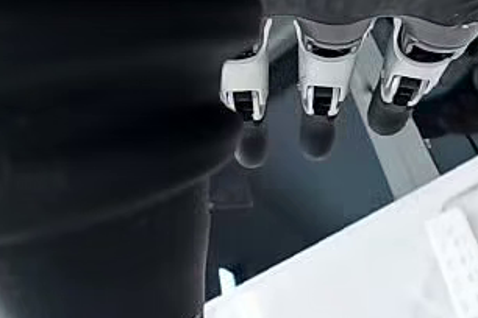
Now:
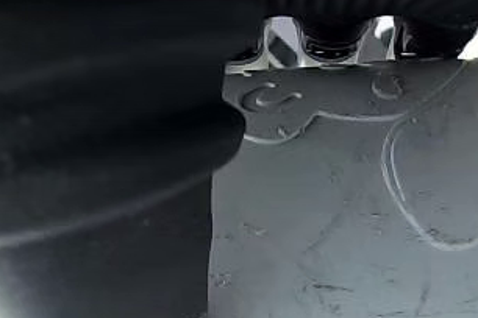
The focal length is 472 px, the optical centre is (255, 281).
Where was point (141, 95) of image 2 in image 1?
on the gripper
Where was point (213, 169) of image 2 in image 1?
on the gripper
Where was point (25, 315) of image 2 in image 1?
on the gripper
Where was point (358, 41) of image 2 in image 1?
on the gripper
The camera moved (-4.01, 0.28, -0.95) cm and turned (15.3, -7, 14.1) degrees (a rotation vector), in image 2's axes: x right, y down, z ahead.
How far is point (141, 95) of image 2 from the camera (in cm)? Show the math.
In image 1: it moves with the camera, so can't triangulate
Depth: about 4.9 cm
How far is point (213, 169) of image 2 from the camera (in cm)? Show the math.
In image 1: it moves with the camera, so can't triangulate
Depth: about 5.7 cm
